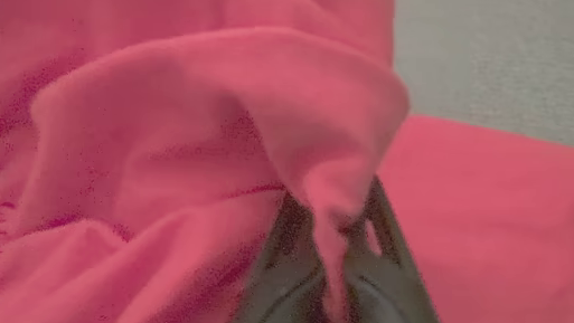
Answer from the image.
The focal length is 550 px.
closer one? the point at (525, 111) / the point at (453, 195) the point at (453, 195)
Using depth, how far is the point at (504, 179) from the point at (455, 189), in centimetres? 2.4cm
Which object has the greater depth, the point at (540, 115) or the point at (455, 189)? the point at (540, 115)
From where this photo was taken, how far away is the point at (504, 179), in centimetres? 23.4cm
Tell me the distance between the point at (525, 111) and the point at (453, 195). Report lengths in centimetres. 8.6cm
